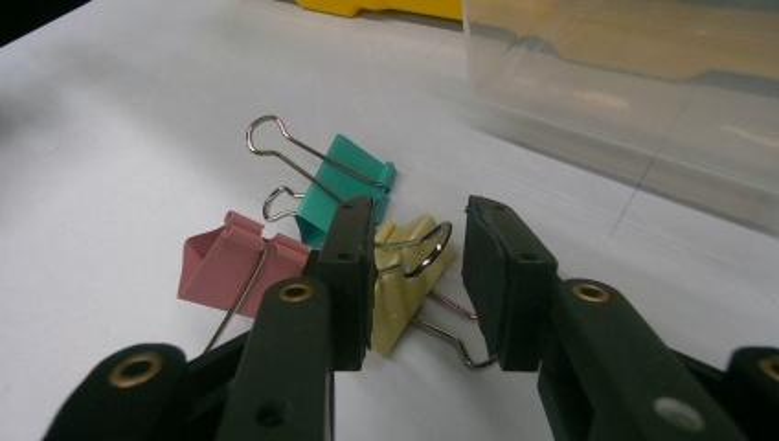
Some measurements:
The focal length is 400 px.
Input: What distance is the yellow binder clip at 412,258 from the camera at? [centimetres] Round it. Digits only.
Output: 12
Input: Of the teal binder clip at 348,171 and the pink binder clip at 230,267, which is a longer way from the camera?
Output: teal binder clip
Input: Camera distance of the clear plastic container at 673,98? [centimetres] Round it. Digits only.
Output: 16
